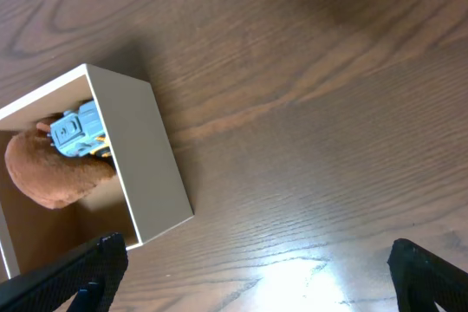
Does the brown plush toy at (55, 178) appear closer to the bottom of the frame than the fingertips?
No

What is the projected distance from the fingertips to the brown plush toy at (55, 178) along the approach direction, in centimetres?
Around 21.1 centimetres

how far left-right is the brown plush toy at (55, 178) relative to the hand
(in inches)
9.3 inches to the left

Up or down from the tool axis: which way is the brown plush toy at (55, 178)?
Down

